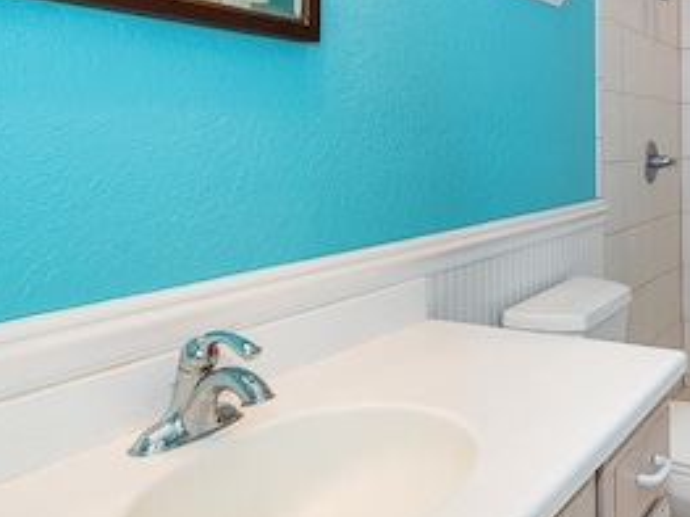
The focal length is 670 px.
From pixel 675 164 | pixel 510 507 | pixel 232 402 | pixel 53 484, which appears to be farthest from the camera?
pixel 675 164

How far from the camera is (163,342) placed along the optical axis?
37.9 inches

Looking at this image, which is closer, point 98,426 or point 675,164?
point 98,426

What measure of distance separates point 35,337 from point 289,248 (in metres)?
0.37

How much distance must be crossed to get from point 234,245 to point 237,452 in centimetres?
30

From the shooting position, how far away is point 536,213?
165 cm

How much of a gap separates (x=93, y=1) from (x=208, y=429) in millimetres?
523

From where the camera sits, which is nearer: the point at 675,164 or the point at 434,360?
the point at 434,360

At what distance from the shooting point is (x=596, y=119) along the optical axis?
1.91 meters

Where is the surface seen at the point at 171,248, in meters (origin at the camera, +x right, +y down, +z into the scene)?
(-0.21, -0.02, 0.99)

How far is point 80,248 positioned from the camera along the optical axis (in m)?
0.91

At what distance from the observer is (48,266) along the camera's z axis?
886 millimetres

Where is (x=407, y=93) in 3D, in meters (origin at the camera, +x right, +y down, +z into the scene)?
(0.13, -0.32, 1.28)

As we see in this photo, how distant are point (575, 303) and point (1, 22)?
3.86 ft

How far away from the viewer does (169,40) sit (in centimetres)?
96

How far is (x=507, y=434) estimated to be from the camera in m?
0.79

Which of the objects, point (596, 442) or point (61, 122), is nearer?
point (596, 442)

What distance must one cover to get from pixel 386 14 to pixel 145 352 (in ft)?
2.28

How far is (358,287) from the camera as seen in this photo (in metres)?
1.19

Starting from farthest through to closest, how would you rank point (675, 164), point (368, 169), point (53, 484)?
point (675, 164) → point (368, 169) → point (53, 484)

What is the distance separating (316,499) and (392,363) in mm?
239

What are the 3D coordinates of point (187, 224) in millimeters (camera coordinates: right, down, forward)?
(-195, -54, 1000)

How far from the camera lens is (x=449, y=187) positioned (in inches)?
55.0
